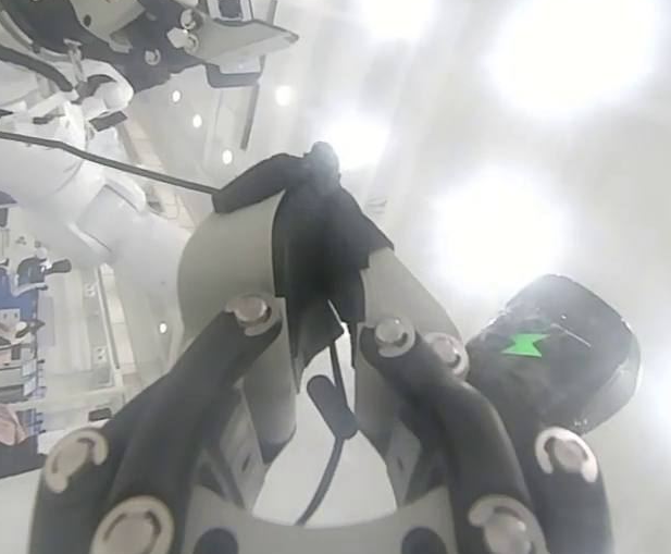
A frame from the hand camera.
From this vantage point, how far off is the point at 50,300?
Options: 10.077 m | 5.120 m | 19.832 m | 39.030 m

5.120 m

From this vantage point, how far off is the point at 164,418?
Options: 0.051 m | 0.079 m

0.079 m

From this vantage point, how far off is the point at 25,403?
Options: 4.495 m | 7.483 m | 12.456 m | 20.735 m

4.495 m

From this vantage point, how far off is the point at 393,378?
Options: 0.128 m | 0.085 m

0.085 m

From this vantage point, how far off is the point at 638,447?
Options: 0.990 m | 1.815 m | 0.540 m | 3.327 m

3.327 m

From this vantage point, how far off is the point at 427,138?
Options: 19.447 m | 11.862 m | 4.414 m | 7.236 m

4.414 m

